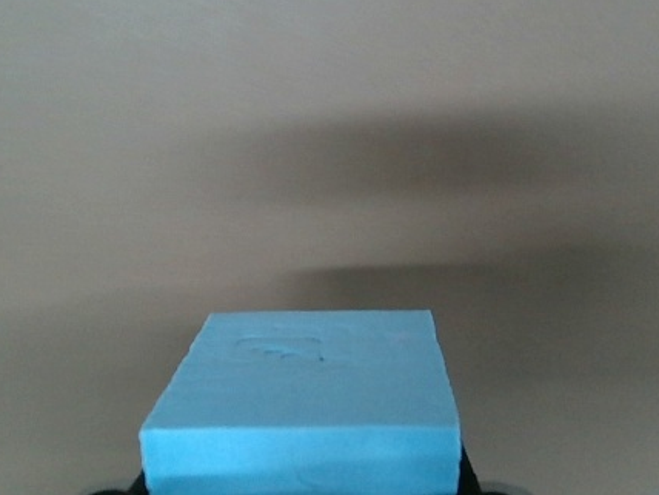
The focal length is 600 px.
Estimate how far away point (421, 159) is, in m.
0.221
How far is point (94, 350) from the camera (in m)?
0.244
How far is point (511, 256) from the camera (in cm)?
23.4
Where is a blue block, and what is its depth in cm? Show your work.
Position in the image: (299, 438)
Edge pixels: (142, 447), (459, 447)
Apparent size = 459 − 142 = 317 px
True size ≈ 6.2 cm
Depth = focal length × true size ÷ apparent size = 600 × 6.2 ÷ 317 = 11.7 cm
